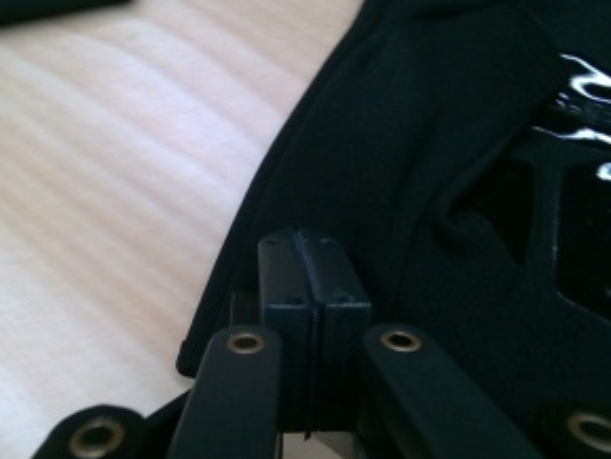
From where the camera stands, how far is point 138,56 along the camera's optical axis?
138 millimetres

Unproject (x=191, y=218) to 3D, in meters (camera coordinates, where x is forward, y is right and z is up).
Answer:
(0.121, -0.031, 0.003)

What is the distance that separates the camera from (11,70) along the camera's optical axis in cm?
13.1

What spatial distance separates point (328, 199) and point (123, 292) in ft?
0.184

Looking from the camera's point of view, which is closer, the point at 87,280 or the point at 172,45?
the point at 87,280

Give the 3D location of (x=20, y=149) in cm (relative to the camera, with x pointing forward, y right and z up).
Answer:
(12.2, -8.1, 2.3)

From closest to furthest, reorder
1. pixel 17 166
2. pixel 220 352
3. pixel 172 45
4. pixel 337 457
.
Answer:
1. pixel 220 352
2. pixel 337 457
3. pixel 17 166
4. pixel 172 45

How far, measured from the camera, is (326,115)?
5.02 inches

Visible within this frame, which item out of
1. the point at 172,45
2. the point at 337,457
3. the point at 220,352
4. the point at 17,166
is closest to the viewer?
the point at 220,352

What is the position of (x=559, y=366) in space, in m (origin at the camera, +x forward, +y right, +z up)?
(0.099, 0.052, -0.028)

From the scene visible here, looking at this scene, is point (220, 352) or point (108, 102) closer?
point (220, 352)

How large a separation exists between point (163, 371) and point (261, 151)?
6.2 centimetres

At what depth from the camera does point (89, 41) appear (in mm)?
138

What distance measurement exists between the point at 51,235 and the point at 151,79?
55 millimetres

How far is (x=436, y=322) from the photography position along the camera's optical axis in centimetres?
10.2

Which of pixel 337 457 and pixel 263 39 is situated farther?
pixel 263 39

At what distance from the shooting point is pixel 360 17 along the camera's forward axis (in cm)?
14.8

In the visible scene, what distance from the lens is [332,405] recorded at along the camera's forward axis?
2.98 inches

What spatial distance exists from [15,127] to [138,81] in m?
0.038

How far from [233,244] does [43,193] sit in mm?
56

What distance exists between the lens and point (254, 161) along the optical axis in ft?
0.410

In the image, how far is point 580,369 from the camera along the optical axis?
100mm

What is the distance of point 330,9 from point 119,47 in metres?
0.069
